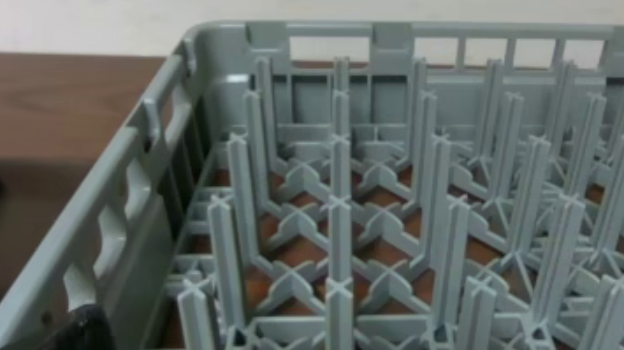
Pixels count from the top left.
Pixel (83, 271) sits 24.6 centimetres from the camera.
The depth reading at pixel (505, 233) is 35.8 centimetres.
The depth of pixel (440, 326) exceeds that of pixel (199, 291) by 8.0 centimetres.
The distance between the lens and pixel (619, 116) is 42.8 centimetres.
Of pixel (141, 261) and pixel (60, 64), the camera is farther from pixel (60, 64).
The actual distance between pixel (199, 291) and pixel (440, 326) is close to 13.8 centimetres.
